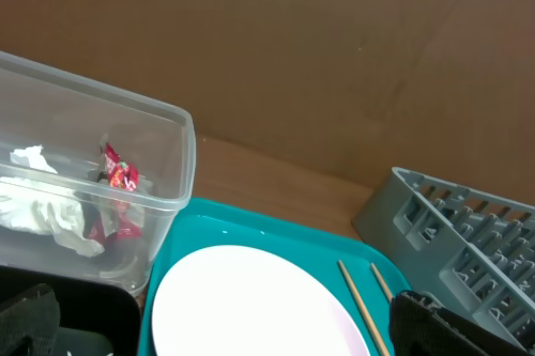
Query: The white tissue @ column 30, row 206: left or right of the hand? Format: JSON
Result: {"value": "left"}
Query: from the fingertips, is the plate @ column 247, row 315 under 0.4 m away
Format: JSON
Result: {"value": true}
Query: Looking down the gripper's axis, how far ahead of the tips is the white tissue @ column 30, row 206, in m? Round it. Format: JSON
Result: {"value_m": 0.17}
